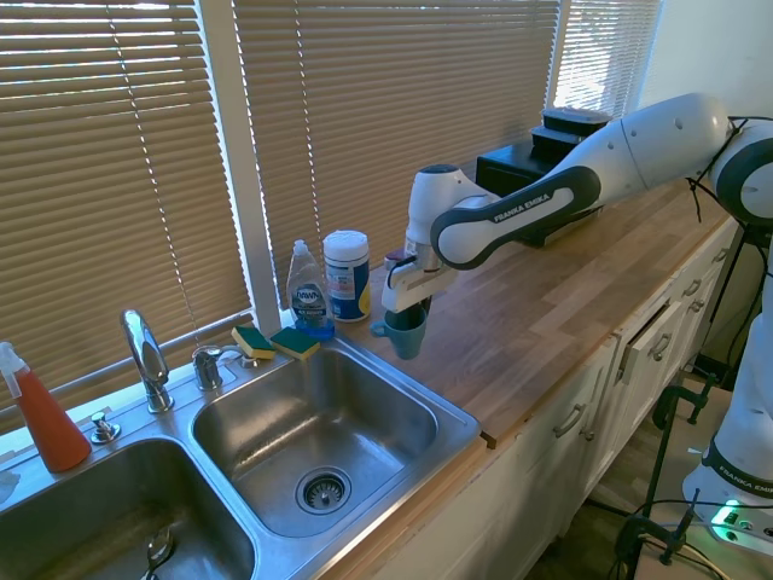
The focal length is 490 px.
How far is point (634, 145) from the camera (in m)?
0.643
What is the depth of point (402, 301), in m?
0.879
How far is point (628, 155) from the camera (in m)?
0.651
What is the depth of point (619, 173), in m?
0.660
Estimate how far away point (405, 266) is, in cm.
86.6
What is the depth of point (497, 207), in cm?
70.2
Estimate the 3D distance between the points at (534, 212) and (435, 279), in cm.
28.9
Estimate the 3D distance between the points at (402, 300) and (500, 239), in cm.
23.3
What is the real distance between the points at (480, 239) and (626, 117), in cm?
25.5
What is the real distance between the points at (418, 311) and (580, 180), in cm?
40.2
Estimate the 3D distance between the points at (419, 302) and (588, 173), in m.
0.398
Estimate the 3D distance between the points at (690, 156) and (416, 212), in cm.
40.0
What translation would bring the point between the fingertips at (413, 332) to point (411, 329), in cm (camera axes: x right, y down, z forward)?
-0.6, -0.8, -1.3
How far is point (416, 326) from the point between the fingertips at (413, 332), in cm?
3.1
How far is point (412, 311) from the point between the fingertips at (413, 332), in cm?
6.5
